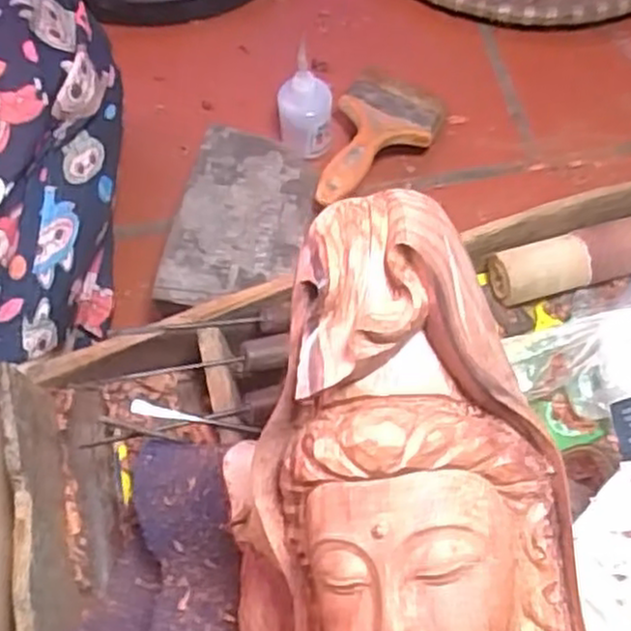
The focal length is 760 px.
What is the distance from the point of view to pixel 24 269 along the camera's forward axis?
394 millimetres

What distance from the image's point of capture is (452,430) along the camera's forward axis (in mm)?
169

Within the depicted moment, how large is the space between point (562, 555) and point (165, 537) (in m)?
0.177

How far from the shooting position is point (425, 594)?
0.164 m

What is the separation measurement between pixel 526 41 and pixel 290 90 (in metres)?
0.202

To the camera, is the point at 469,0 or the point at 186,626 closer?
the point at 186,626

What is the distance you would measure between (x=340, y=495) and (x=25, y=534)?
21.0 cm

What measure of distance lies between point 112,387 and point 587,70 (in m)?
0.398

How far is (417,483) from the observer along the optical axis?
0.168 meters

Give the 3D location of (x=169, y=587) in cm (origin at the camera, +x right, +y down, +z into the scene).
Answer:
(-5.5, 10.4, 29.8)

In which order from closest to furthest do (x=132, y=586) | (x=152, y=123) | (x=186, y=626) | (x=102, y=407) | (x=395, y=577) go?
(x=395, y=577), (x=186, y=626), (x=132, y=586), (x=102, y=407), (x=152, y=123)

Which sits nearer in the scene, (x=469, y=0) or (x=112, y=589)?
(x=112, y=589)

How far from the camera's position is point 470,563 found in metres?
0.165

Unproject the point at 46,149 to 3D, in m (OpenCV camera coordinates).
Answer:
(-0.138, -0.087, 0.397)

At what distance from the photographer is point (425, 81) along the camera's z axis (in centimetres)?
55.5

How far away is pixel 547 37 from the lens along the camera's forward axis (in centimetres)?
55.8

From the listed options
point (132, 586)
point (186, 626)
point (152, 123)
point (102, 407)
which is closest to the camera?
point (186, 626)

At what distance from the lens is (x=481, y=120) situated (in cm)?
53.3

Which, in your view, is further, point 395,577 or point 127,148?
point 127,148

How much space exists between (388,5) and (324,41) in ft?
0.199

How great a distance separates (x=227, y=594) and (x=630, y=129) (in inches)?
17.10

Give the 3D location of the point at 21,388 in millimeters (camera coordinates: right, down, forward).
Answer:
(-137, 34, 367)

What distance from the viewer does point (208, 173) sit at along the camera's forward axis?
44.9 centimetres
